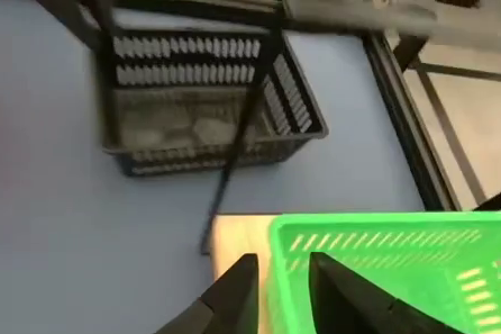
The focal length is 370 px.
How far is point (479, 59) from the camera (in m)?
2.029
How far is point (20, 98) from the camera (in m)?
0.271
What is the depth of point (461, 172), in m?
1.552
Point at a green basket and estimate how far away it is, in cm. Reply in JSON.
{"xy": [464, 263], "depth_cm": 21.9}
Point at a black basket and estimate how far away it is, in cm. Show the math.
Position in the image: (174, 74)
Opposite edges: (204, 31), (217, 168)
Size in the image = sqrt((217 - 204)^2 + (168 - 31)^2) = 138 px
True size: about 10.6 cm
Depth = focal length * true size / size in the image = 370 * 10.6 / 138 = 28.4 cm
